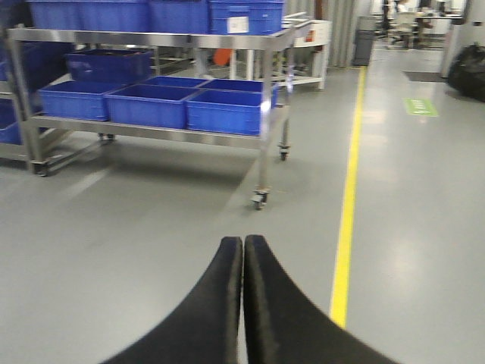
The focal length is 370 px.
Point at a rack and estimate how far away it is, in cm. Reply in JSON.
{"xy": [280, 41], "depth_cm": 169.8}
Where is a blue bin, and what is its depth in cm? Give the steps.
Pixel: (220, 111)
Edge pixels: (188, 109), (260, 114)
Span in the image = sqrt((260 - 188)^2 + (114 - 109)^2) = 72 px
Actual span ≈ 40.1 cm
Distance from the camera = focal length * actual span / span in the image = 370 * 40.1 / 72 = 206.1 cm
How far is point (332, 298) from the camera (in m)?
1.44
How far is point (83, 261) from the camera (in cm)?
164.6
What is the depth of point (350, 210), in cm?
204.6
